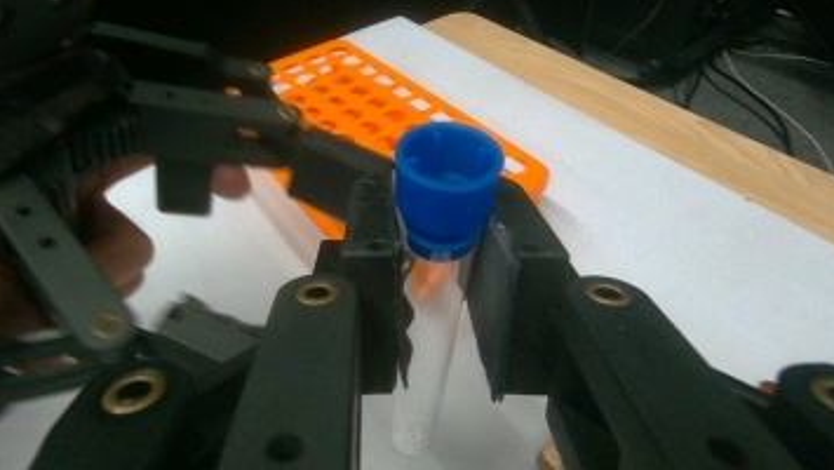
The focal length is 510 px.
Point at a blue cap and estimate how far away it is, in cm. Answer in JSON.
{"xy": [449, 158], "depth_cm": 7.2}
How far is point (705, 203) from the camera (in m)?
0.341
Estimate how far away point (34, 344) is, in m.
0.097
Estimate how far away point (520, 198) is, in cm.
8.7
